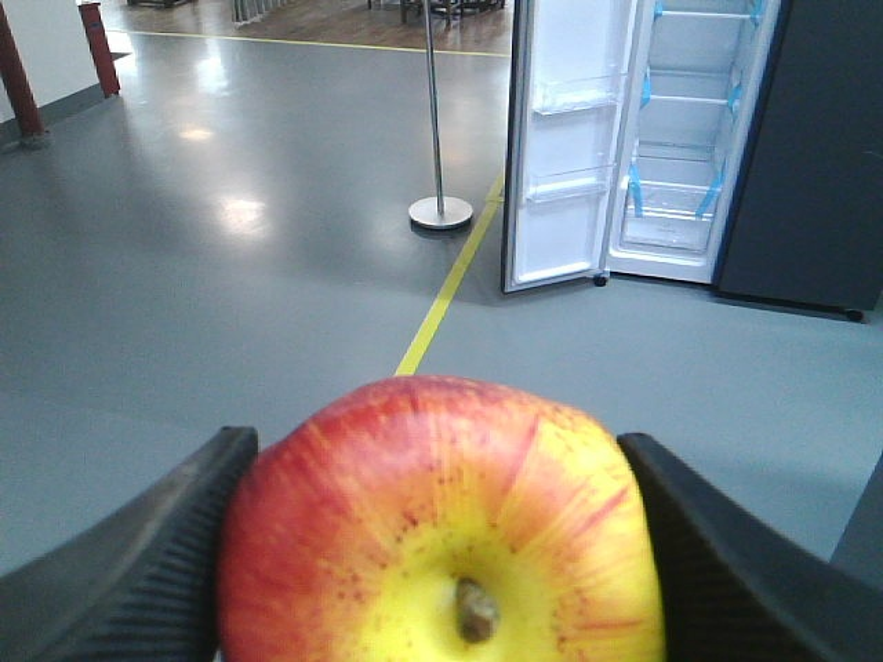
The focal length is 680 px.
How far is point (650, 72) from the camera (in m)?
2.437
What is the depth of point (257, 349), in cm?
213.0
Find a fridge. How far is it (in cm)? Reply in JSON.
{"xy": [632, 93], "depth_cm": 201.5}
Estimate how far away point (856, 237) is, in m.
2.054
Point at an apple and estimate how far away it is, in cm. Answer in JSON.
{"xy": [443, 517], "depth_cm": 9.8}
